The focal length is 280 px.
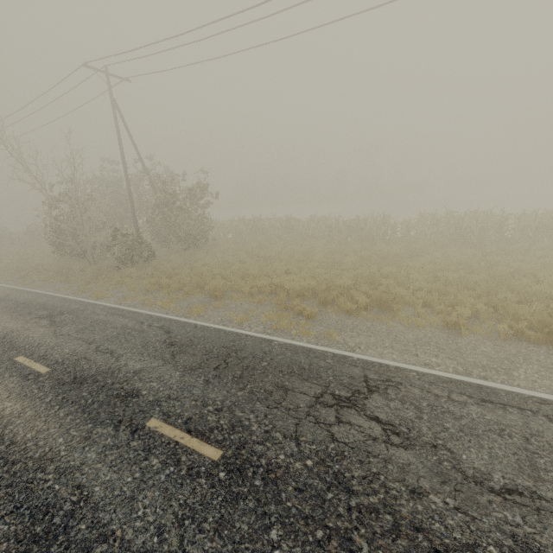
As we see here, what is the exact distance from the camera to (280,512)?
3.66m

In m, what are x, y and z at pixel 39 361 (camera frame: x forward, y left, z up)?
(7.78, 6.67, -2.39)

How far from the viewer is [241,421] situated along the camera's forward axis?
514 centimetres

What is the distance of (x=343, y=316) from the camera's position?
30.0ft

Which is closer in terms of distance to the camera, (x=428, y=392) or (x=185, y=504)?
(x=185, y=504)

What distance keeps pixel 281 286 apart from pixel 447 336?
21.1 ft

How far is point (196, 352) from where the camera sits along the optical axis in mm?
7512

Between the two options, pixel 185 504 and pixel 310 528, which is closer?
pixel 310 528

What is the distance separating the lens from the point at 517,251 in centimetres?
1312

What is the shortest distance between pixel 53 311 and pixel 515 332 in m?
16.0

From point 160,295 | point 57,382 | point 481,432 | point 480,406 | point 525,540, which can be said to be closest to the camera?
point 525,540

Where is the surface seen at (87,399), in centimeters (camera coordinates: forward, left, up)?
(610, 416, -272)

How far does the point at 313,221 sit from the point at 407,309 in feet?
49.0

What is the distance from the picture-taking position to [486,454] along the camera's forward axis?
4.14 m

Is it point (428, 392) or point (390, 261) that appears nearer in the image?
point (428, 392)

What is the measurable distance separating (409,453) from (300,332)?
4.42m

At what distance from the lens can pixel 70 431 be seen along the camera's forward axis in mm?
5305

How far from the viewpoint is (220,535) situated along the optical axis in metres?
3.49

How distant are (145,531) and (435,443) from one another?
436cm

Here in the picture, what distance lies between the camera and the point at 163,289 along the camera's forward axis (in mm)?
13320

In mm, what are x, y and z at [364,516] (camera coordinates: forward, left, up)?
(3525, -1118, -3057)

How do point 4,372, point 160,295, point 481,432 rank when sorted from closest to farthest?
1. point 481,432
2. point 4,372
3. point 160,295
